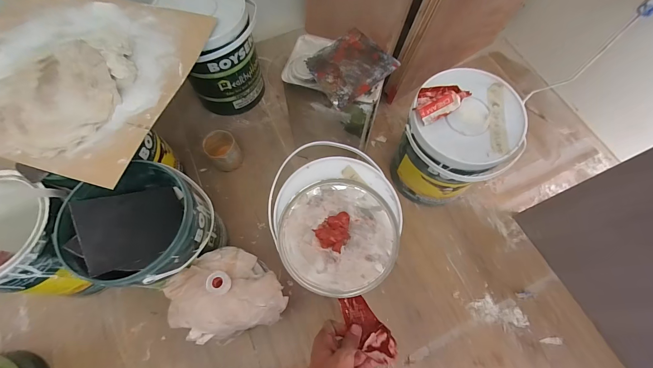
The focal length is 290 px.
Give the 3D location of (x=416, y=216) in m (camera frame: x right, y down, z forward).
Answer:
(0.186, 0.067, 0.607)

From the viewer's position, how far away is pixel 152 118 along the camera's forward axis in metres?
0.445

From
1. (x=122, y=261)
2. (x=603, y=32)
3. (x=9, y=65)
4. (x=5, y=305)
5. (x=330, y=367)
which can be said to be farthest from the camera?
(x=603, y=32)

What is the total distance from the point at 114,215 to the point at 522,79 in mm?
920

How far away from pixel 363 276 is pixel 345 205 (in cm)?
9.5

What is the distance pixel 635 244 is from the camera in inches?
18.62

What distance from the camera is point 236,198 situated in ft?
2.078

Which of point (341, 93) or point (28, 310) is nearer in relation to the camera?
point (341, 93)

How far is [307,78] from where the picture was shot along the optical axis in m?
0.462

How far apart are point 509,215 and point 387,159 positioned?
0.282 meters

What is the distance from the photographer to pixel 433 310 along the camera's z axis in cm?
54.5

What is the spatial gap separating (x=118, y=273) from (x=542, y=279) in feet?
2.371

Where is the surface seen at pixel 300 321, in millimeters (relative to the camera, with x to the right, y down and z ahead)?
(-47, 247, 530)

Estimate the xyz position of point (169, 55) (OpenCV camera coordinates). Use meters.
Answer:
(-0.267, -0.218, 0.501)

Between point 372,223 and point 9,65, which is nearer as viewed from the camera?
point 372,223

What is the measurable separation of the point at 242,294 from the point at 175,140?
16.33 inches

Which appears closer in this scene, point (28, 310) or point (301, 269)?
point (301, 269)

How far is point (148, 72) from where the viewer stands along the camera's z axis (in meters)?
0.490

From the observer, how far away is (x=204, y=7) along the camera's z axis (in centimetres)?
54.3

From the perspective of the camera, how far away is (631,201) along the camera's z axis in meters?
0.457

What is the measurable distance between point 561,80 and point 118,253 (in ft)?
3.118

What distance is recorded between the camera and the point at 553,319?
54.7 cm

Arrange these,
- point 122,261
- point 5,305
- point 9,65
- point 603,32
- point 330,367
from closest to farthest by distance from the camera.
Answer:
point 330,367 → point 122,261 → point 9,65 → point 5,305 → point 603,32
